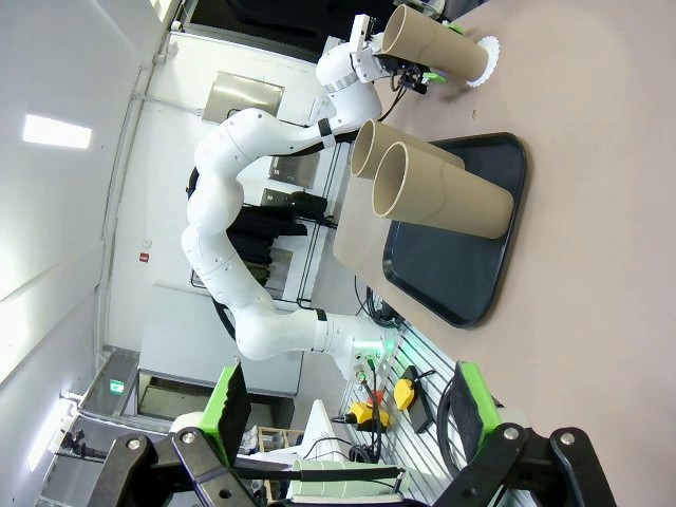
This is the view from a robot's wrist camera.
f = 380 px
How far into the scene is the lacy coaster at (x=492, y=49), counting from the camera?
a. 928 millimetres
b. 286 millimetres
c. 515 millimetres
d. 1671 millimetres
c

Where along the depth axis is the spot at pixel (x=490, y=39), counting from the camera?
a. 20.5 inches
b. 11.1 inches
a

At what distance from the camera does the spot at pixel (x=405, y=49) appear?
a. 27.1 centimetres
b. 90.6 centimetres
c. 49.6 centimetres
c

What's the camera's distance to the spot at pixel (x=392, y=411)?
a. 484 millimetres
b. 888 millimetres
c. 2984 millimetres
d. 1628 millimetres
b

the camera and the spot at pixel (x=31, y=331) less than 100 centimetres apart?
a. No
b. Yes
a

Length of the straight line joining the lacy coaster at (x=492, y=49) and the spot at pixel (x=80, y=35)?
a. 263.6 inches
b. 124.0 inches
b

